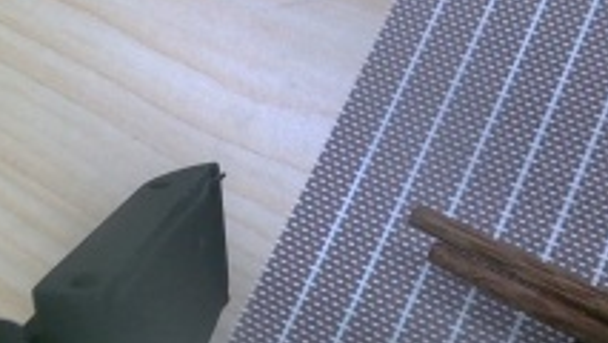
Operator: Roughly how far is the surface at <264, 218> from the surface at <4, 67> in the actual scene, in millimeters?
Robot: They're about 97 millimeters apart.
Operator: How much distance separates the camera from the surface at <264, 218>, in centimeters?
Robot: About 16.7 centimeters.
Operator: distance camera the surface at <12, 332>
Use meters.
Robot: I'd estimate 0.068 meters.
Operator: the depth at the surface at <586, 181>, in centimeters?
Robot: 14.6 centimeters.
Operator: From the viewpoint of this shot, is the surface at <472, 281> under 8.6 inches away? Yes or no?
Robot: yes
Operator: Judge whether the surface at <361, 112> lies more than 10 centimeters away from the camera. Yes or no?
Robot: yes
